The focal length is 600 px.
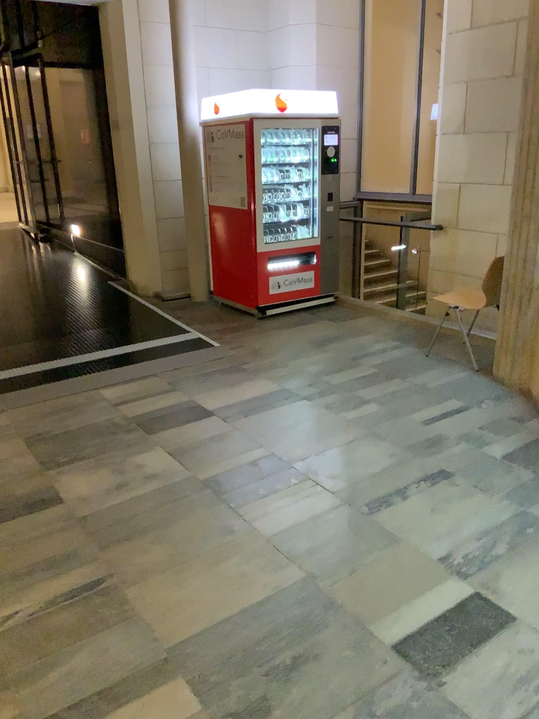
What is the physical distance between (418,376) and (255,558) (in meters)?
2.23

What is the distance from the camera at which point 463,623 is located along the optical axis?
2.04 m

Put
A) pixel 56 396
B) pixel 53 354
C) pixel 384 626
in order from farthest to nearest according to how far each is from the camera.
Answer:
pixel 53 354 → pixel 56 396 → pixel 384 626

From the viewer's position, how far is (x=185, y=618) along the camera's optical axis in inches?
82.9

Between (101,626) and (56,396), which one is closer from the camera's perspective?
(101,626)

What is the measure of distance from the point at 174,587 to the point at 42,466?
1269 millimetres

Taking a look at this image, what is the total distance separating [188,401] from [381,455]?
1.39 metres

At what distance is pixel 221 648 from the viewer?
197 centimetres

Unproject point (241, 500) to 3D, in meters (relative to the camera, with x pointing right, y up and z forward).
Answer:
(-0.13, -0.70, 2.83)

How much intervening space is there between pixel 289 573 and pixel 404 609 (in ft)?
1.49

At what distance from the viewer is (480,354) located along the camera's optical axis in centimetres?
456

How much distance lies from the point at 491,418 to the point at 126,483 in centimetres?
214

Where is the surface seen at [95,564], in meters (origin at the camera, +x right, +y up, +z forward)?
(-0.69, -0.85, 2.39)

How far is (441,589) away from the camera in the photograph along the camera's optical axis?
7.23ft

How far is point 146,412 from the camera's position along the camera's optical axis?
3801 millimetres

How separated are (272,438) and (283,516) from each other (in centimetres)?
78

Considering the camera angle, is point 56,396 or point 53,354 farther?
point 53,354

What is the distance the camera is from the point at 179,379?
433 cm

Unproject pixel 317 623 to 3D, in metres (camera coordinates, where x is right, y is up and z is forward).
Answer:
(0.17, -0.94, 2.06)

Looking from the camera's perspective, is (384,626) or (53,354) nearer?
(384,626)

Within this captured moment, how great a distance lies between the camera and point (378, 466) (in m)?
3.08

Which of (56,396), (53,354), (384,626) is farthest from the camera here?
(53,354)

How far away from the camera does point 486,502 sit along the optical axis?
8.92ft
